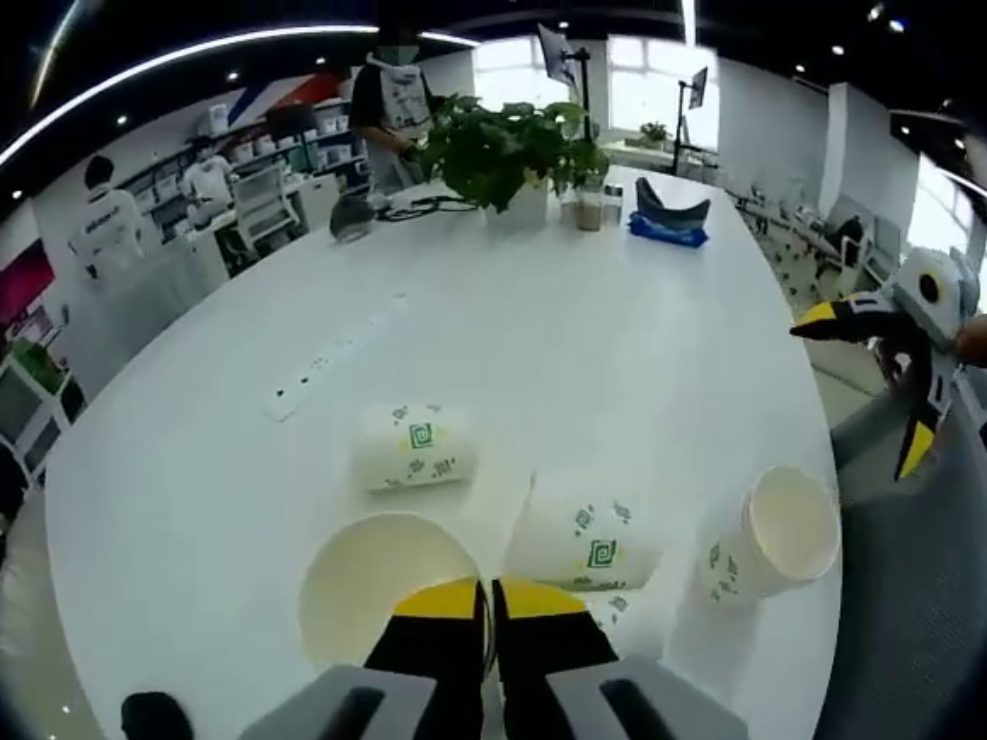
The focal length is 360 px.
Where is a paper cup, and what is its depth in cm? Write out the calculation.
Location: (409, 444)
Opposite edges: (353, 450), (470, 439)
Size in the image = √((470 - 353)² + (450 - 439)²) = 118 px
True size ≈ 8.2 cm
Depth = focal length · true size / size in the image = 360 · 8.2 / 118 = 25.0 cm
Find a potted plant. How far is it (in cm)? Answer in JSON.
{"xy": [500, 157], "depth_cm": 53.9}
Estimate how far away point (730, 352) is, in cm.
37.1
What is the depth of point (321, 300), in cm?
52.9
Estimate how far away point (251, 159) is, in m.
3.194
